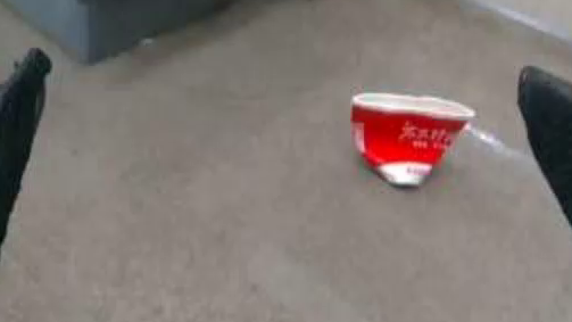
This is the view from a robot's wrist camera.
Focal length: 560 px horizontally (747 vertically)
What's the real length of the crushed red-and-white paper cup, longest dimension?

13.2 centimeters or so.

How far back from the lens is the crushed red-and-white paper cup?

Maybe 71.8 centimeters.

